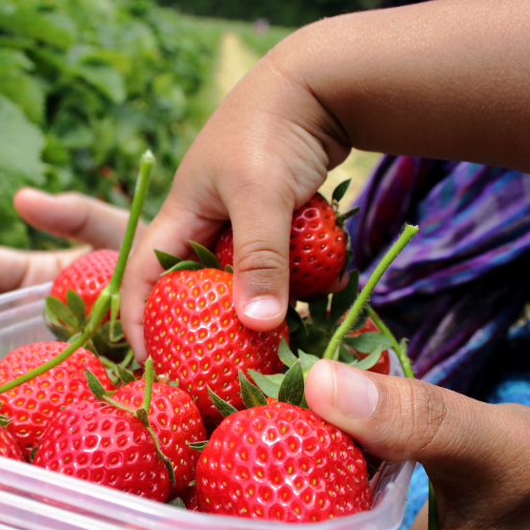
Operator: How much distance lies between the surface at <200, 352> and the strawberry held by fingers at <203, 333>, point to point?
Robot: 0.5 centimetres
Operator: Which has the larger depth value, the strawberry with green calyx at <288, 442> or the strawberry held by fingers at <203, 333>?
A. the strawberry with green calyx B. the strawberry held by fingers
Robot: B
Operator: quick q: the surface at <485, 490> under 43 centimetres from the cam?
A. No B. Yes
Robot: B
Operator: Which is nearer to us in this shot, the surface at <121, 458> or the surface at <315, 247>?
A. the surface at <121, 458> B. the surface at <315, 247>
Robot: A
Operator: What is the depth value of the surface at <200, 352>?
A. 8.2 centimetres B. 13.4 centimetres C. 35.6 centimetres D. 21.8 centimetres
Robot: D
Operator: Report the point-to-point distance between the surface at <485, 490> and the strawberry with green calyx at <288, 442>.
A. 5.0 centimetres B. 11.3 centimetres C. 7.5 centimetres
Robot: A
